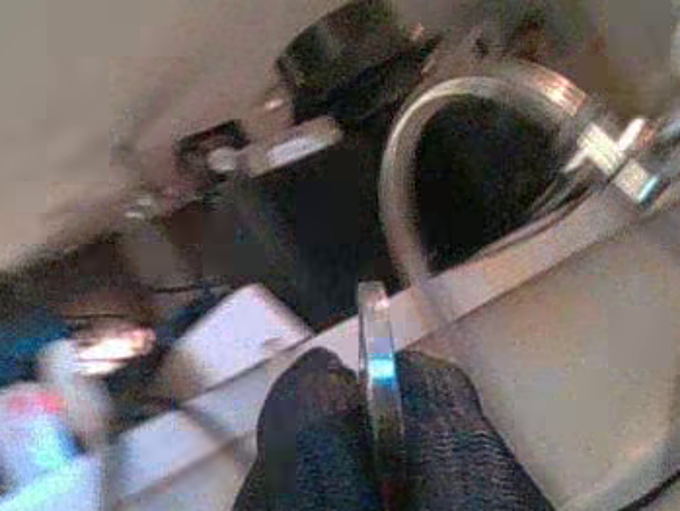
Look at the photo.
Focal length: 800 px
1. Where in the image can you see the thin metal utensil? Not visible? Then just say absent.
(x=378, y=381)
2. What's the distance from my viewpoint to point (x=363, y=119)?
About 76.1 cm.
